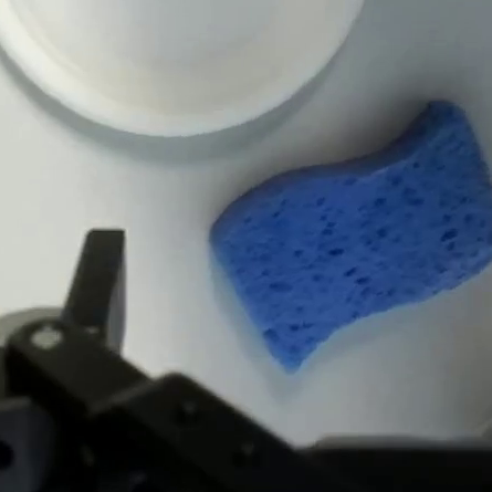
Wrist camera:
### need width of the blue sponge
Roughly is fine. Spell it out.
Six centimetres

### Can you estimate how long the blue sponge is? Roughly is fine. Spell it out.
Eleven centimetres

